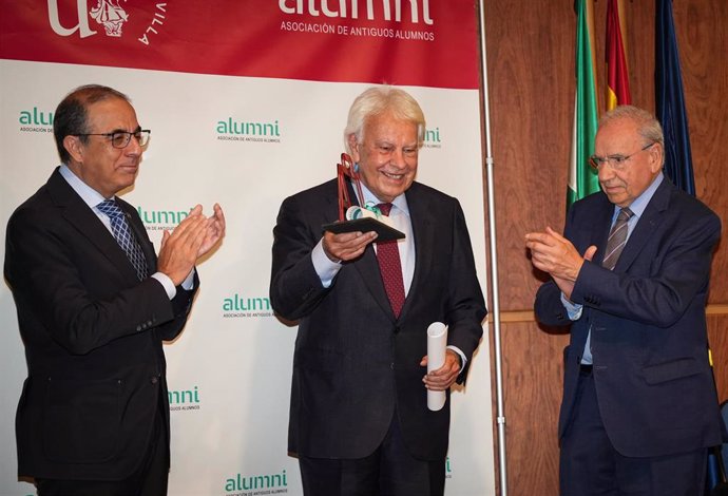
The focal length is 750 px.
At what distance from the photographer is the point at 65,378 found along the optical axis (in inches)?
93.9

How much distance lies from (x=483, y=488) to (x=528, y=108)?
2.15 metres

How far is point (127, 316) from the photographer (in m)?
2.38

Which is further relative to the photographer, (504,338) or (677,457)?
(504,338)

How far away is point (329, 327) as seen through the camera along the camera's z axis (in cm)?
277

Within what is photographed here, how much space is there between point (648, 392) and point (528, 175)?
181 centimetres

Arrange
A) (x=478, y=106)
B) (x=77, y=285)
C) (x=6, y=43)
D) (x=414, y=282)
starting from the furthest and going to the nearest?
(x=478, y=106) > (x=6, y=43) > (x=414, y=282) > (x=77, y=285)

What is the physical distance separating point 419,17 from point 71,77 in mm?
1819

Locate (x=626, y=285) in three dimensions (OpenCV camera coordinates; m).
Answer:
(0.96, 0.14, 2.76)

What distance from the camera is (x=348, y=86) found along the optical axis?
12.9 feet

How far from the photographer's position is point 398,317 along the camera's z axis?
2766 millimetres

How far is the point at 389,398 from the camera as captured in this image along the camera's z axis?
269cm

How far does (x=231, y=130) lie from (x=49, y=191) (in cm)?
134

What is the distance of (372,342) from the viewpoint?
2.73m

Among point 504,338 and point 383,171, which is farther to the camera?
point 504,338

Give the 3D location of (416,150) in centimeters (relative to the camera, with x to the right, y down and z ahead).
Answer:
(20, -38, 293)

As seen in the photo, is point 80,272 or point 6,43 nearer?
point 80,272

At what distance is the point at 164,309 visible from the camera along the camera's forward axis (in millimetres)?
2445

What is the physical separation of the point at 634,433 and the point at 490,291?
1.51m

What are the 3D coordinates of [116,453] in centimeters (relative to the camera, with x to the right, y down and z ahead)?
(-78, 65, 236)

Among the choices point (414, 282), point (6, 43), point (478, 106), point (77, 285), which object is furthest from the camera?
point (478, 106)

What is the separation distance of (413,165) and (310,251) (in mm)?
522

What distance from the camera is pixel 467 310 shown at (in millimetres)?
3006
